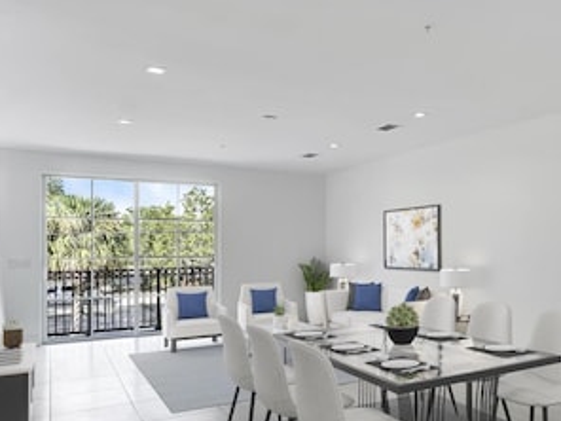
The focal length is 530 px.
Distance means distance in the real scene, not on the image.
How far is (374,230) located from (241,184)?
244 cm

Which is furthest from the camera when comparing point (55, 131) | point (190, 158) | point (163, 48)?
point (190, 158)

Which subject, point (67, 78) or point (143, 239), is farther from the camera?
point (143, 239)

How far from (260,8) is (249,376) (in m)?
2.22

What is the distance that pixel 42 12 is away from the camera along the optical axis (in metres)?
3.50

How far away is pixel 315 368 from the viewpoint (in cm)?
231

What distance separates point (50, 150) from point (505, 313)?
21.7ft

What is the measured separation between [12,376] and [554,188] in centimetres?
469

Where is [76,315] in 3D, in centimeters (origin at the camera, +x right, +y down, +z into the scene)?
(-295, 164, 873)

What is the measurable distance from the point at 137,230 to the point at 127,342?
1791mm

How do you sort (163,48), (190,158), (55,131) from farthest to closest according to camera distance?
1. (190,158)
2. (55,131)
3. (163,48)

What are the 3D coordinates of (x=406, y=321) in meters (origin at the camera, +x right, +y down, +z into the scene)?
(0.77, 0.67, 3.05)

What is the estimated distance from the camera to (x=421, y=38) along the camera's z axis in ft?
11.1

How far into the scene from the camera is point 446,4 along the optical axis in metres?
2.89

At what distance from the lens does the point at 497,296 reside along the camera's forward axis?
5.51 metres

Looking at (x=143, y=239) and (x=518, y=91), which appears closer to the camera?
(x=518, y=91)

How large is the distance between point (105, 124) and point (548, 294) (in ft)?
16.4

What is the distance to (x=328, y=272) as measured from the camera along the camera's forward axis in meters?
9.36

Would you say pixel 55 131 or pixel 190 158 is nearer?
pixel 55 131

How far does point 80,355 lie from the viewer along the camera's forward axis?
7183mm

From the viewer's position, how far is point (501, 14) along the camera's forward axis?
2.93 m

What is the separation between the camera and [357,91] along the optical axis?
464 centimetres

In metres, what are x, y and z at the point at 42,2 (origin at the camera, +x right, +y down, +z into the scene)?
(-1.24, -1.12, 3.36)
